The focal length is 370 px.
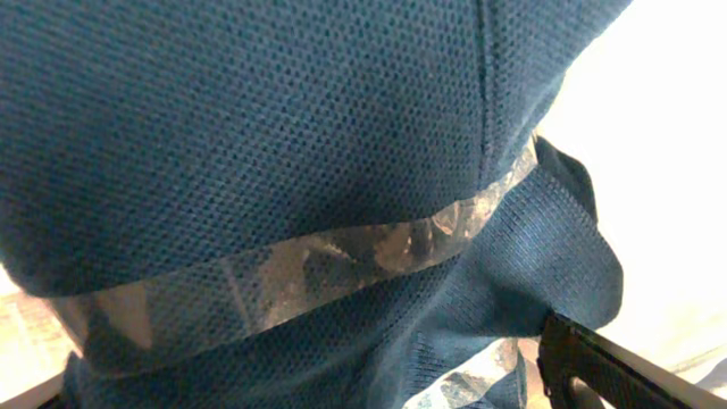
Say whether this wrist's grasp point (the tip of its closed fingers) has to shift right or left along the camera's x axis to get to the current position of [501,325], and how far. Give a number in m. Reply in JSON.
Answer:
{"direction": "right", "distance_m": 0.036}

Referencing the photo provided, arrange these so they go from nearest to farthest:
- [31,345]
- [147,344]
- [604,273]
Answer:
1. [147,344]
2. [604,273]
3. [31,345]

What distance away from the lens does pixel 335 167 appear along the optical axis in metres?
0.06

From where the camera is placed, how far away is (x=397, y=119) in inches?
2.53

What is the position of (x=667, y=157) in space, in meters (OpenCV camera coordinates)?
(0.120, -0.019, 0.144)

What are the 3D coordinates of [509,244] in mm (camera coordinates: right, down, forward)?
(33, 9, 85)

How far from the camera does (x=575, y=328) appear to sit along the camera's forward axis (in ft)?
0.27

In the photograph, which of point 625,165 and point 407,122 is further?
point 625,165

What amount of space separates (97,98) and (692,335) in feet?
0.76

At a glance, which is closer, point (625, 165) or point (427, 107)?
point (427, 107)

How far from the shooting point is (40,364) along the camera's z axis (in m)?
0.12

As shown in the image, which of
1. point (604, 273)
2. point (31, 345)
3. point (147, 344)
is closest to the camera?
point (147, 344)

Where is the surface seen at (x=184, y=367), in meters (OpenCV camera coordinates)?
(-0.033, 0.029, 0.066)

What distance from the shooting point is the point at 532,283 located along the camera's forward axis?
0.09 m

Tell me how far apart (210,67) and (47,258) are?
0.131 feet

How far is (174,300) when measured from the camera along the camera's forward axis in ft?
0.20

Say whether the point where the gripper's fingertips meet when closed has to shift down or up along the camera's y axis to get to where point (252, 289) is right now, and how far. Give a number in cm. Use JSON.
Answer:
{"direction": "up", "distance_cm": 1.9}

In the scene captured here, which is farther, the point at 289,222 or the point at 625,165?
the point at 625,165

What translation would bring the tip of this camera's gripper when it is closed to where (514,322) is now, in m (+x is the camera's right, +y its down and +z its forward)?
(0.040, -0.003, 0.000)

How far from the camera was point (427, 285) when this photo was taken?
77mm

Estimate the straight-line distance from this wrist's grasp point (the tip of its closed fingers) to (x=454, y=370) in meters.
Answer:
0.03

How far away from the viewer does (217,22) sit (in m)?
0.05

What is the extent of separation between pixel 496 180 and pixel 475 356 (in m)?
0.05

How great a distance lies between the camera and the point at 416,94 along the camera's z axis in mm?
64

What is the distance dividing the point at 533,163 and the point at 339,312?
54 mm

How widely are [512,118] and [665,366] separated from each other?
168mm
